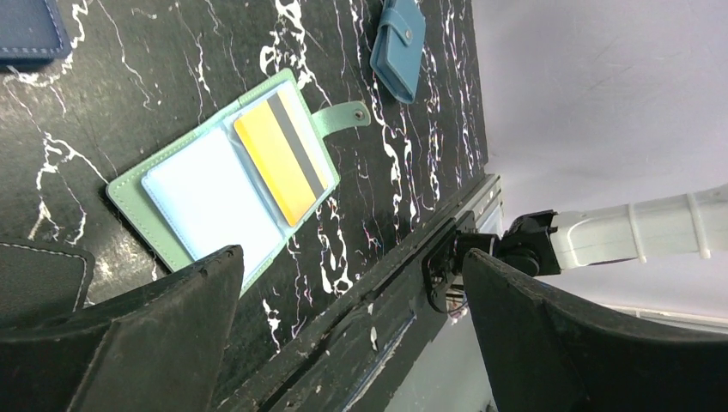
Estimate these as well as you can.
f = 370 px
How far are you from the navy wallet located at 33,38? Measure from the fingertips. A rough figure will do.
151 mm.
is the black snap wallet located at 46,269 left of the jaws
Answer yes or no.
Yes.
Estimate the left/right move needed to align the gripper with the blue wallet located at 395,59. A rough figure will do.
Right by 41 mm.
